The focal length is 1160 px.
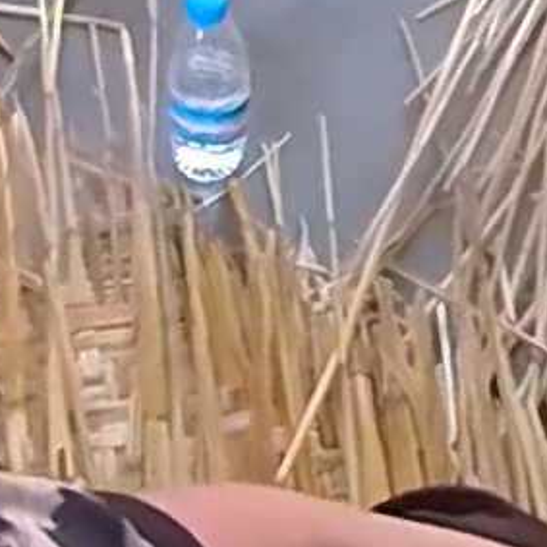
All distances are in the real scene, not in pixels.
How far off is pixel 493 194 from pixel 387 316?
6.69 inches

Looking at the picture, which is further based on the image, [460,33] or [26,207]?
[460,33]

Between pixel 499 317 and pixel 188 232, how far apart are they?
267 mm

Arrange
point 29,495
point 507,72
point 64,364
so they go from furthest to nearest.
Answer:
point 507,72
point 64,364
point 29,495

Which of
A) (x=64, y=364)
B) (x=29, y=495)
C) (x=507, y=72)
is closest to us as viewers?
(x=29, y=495)

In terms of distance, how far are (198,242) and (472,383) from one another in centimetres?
25.2

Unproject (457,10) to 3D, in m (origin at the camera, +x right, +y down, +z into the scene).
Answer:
(0.180, -0.258, 1.145)

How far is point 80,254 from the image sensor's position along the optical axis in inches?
38.24

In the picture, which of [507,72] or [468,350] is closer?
[468,350]

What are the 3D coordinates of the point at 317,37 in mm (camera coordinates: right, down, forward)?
(43, -229, 1123)

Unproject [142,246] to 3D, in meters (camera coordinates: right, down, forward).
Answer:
(-0.112, -0.023, 0.980)

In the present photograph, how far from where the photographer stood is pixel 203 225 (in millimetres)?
1000

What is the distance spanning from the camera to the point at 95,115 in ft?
3.622

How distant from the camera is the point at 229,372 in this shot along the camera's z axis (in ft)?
3.036

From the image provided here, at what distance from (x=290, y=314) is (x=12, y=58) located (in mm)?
366

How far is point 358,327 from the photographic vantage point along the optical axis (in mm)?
949

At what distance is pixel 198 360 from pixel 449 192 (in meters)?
0.280

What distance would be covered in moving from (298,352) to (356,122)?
262 millimetres

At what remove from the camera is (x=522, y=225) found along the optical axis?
102.3 cm

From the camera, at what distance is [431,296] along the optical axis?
98.2cm

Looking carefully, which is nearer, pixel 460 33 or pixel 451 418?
pixel 451 418

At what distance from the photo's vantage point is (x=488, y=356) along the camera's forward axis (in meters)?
0.964

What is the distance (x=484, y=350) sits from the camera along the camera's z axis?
96.6 cm
